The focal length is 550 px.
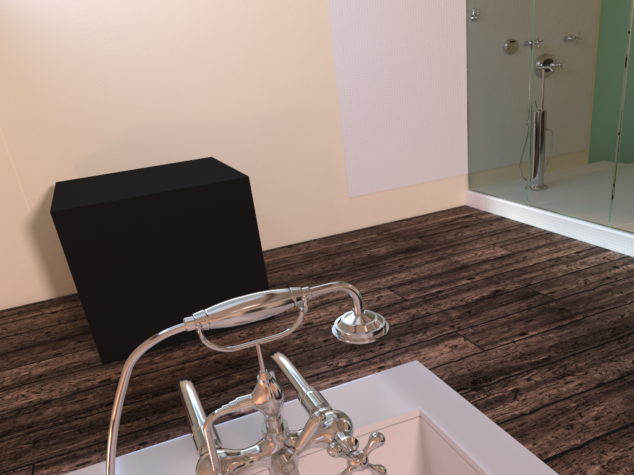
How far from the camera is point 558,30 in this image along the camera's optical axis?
10.8ft

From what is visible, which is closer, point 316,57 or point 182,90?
point 182,90

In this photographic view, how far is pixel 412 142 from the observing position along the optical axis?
4131 mm

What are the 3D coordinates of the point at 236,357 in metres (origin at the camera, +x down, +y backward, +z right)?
(0.46, -2.55, -0.37)

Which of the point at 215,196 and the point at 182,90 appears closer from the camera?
the point at 215,196

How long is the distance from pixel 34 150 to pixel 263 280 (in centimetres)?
161

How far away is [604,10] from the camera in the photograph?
9.76 ft

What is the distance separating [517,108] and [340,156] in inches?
49.1

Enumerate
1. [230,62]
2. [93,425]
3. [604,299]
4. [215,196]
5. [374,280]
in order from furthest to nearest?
1. [230,62]
2. [374,280]
3. [604,299]
4. [215,196]
5. [93,425]

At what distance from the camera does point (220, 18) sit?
337 centimetres

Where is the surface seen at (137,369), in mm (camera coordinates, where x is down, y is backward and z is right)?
(512, -2548, -832)

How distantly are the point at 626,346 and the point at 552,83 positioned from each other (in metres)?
1.84

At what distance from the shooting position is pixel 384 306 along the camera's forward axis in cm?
289

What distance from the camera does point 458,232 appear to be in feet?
12.7

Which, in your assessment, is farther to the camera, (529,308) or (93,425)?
(529,308)

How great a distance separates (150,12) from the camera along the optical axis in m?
3.21

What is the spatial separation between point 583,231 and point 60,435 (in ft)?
10.2

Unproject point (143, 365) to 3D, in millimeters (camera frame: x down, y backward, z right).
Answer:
(500, -2574, -815)

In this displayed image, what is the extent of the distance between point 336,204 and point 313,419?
344 centimetres

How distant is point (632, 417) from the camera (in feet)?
6.20

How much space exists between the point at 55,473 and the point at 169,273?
3.19ft

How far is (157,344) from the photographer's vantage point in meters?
2.69

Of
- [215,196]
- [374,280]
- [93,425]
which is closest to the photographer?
[93,425]
